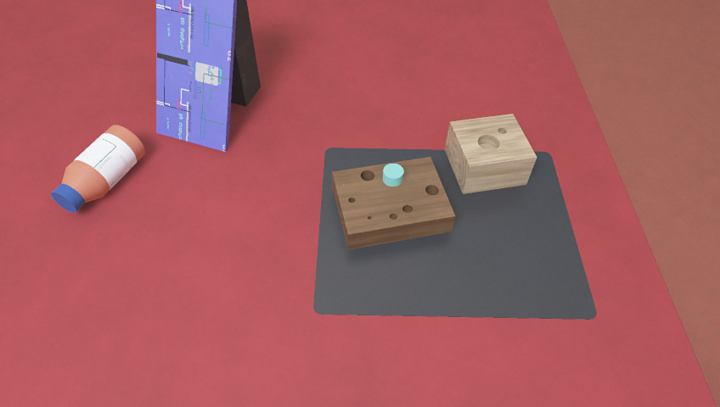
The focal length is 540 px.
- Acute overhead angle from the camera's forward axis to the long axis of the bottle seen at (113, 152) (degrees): 24
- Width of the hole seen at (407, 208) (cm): 1.1
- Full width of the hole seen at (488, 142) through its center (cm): 2.4
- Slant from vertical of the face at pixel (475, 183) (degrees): 0
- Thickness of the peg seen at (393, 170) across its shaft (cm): 2.1
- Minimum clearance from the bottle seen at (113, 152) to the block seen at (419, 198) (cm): 21.6
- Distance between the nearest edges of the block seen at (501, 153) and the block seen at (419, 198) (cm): 2.9
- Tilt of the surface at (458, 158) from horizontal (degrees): 90
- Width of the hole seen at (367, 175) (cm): 1.5
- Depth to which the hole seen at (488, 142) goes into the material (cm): 1.4
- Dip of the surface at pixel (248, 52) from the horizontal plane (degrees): 90
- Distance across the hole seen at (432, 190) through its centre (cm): 1.4
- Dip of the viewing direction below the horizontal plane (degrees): 51
